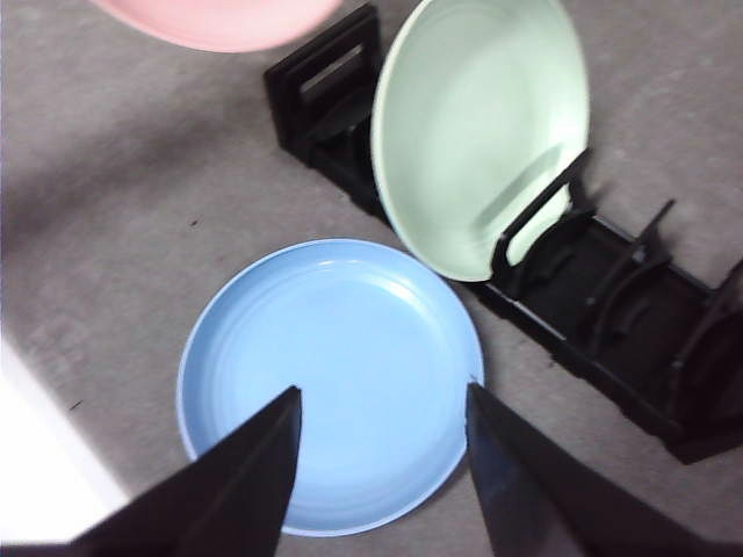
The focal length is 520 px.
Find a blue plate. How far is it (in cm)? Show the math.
Pixel: (344, 319)
Endpoints: (219, 291), (449, 473)
Size in the image = sqrt((449 - 219)^2 + (473 - 291)^2) = 293 px
True size: about 19.5 cm
Depth = focal length * true size / size in the image = 520 * 19.5 / 293 = 34.6 cm
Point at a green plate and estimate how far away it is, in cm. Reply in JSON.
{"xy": [481, 115], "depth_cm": 37.3}
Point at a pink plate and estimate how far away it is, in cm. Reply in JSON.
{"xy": [221, 26], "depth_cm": 33.0}
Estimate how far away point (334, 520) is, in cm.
31.2
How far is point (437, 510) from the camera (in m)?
0.327
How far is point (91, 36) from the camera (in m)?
0.540
